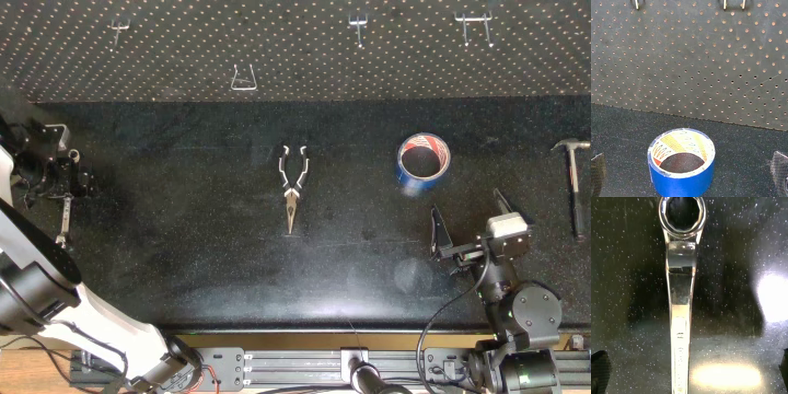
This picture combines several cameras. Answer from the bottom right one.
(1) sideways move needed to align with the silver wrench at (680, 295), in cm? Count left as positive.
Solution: +0.7
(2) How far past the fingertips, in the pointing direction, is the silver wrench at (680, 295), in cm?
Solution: 1.5
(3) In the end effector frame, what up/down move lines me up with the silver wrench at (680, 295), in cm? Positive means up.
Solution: +3.3
